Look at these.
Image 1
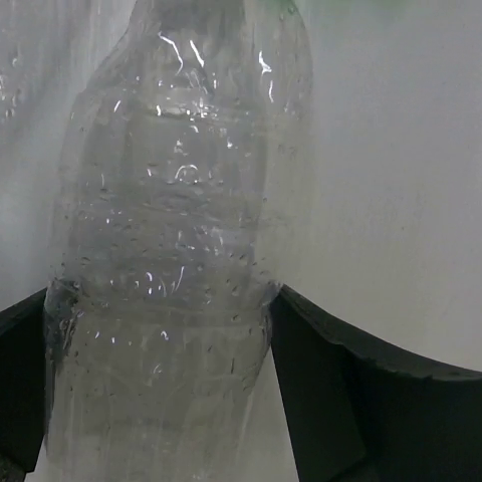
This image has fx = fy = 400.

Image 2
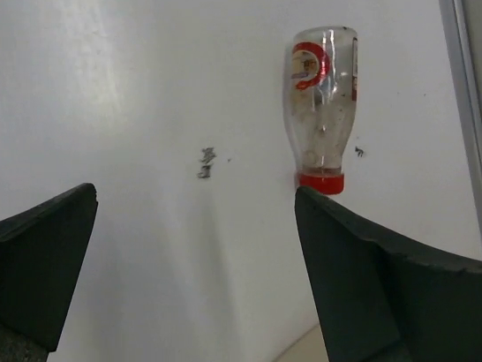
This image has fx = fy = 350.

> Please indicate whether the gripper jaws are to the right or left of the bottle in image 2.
left
